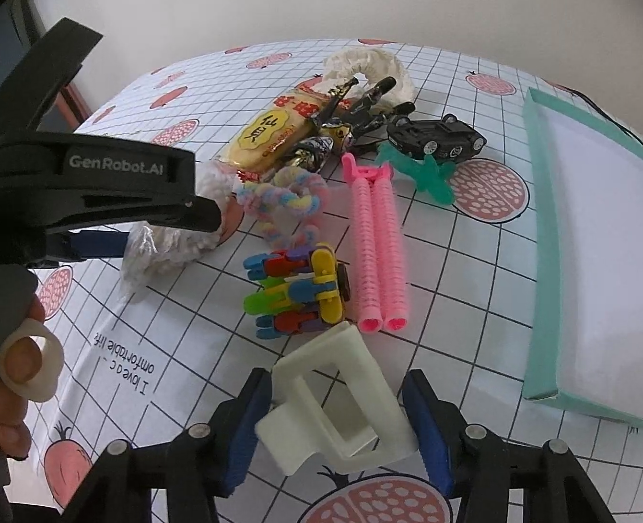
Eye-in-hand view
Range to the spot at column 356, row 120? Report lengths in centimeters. About 17.9 centimeters from the camera.
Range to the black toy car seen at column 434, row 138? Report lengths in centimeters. About 16.4 centimeters from the camera.
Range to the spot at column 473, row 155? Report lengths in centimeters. About 18.0 centimeters from the camera.
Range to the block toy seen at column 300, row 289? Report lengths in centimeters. About 11.9 centimeters from the camera.
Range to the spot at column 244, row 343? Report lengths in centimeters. About 14.0 centimeters from the camera.
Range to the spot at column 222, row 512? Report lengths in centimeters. About 9.4 centimeters from the camera.
